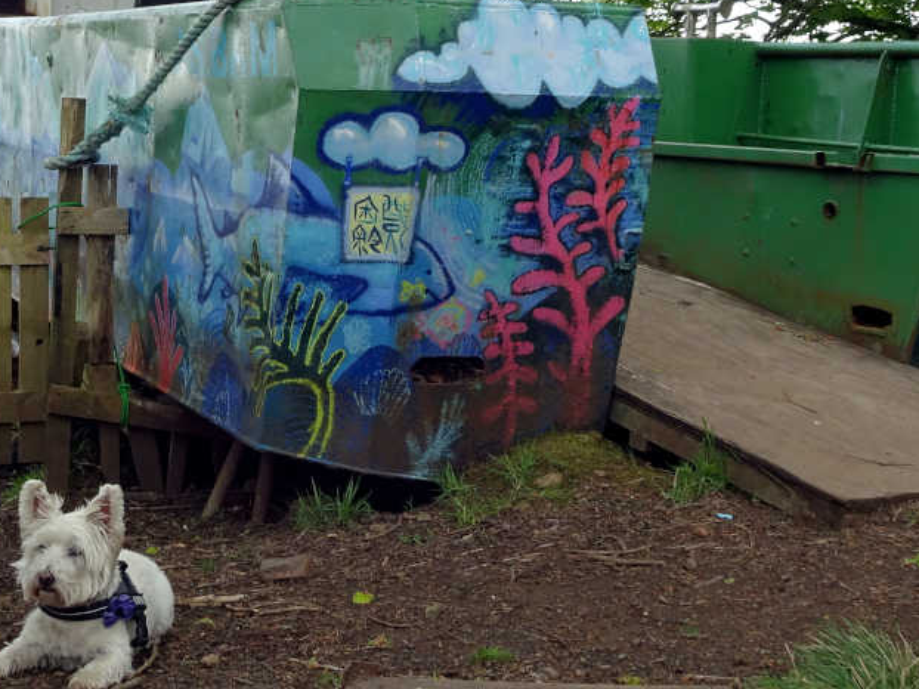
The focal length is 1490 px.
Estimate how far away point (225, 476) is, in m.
6.746
